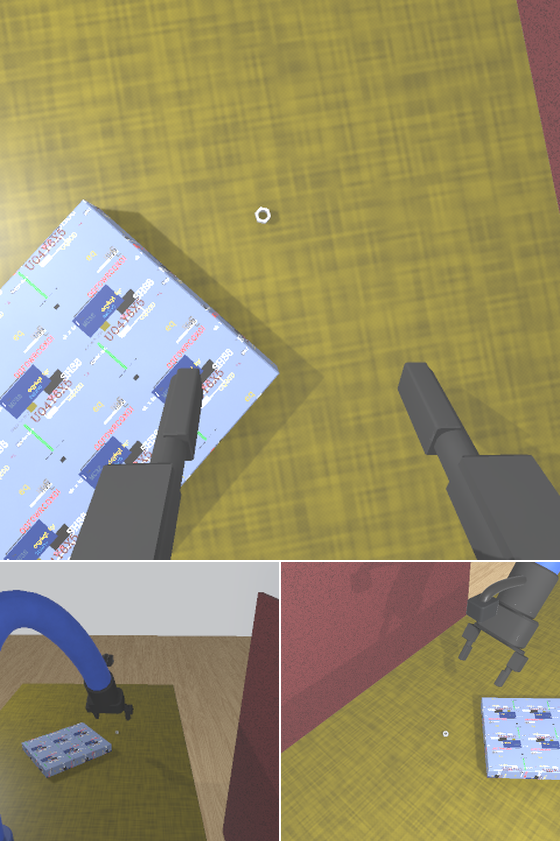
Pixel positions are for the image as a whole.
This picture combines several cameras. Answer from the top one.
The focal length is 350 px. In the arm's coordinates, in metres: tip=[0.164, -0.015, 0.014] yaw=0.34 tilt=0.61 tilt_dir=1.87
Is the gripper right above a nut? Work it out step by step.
Nut: at (264, 210)
Going straight down, the gripper lands at: (279, 341)
Gap right in the picture ≈ -0.008 m
Gap up in the picture ≈ 0.090 m
Picture right, in the arm's axes = (cos(yaw), sin(yaw)) = (cos(0.34), sin(0.34)) = (0.943, 0.333)
Picture up, in the arm's axes = (-sin(yaw), cos(yaw)) = (-0.333, 0.943)
Move = gap right × picture right + gap up × picture up = -0.008 × (0.943, 0.333) + 0.090 × (-0.333, 0.943) = (-0.038, 0.082) m
New position = tip + move = (0.164, -0.015) + (-0.038, 0.082) = (0.126, 0.067) m
Distance to move = √((-0.038)² + 0.082²) = 0.090 m
Lined up (within 0.02 m)? 0.090 ≥ 0.02, so no
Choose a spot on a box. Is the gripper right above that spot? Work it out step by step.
Box: at (63, 390)
Going straight down, the gripper lands at: (279, 341)
Gap right in the picture ≈ -0.133 m
Gap up in the picture ≈ -0.023 m
Picture right, in the arm's axes = (cos(yaw), sin(yaw)) = (cos(0.34), sin(0.34)) = (0.943, 0.333)
Picture up, in the arm's axes = (-sin(yaw), cos(yaw)) = (-0.333, 0.943)
Move = gap right × picture right + gap up × picture up = -0.133 × (0.943, 0.333) + (-0.023) × (-0.333, 0.943) = (-0.118, -0.066) m
New position = tip + move = (0.164, -0.015) + (-0.118, -0.066) = (0.046, -0.081) m
Distance to move = √((-0.118)² + (-0.066)²) = 0.135 m
Lined up (within 0.02 m)? 0.135 ≥ 0.02, so no
